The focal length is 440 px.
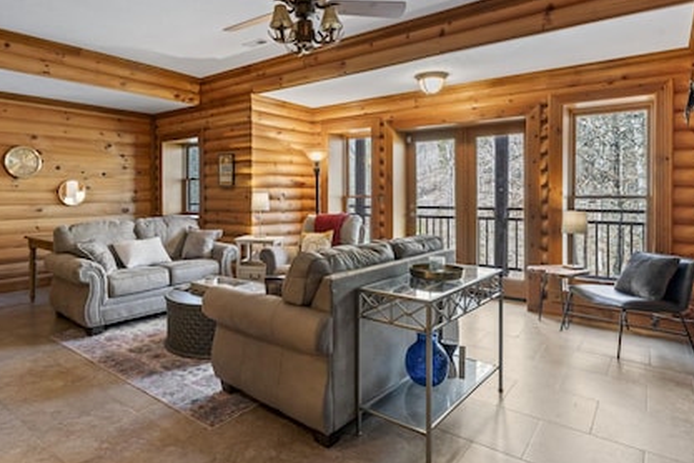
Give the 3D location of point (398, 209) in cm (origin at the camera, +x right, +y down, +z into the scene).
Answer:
(69, -34, 617)

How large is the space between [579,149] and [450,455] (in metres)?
3.84

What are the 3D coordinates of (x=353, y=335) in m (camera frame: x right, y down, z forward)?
(0.03, 0.54, 2.42)

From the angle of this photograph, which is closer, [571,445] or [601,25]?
[571,445]

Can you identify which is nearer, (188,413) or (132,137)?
(188,413)

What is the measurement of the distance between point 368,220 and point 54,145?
454 cm

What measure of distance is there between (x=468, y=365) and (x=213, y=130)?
4704 mm

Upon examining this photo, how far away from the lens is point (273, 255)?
4.82 meters

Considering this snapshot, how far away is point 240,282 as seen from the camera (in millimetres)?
3602

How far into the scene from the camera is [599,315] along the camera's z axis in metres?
4.61

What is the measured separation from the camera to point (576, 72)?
4616 mm

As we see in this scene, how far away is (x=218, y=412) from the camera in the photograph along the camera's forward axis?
2657 millimetres

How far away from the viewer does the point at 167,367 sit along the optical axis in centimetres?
327

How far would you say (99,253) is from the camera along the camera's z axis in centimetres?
420

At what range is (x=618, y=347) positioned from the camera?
3.79 meters

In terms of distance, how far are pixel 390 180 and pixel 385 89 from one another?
1233mm

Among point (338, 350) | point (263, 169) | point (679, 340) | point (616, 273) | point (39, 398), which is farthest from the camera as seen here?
point (263, 169)

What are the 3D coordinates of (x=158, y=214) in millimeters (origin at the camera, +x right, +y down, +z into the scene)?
(-3057, -308, 6976)

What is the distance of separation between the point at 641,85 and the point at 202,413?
4.69 metres

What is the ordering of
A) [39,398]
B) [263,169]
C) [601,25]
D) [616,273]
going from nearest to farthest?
[39,398] → [601,25] → [616,273] → [263,169]

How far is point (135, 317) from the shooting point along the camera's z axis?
429 cm

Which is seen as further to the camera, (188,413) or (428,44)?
(428,44)

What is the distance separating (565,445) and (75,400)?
2.82 meters
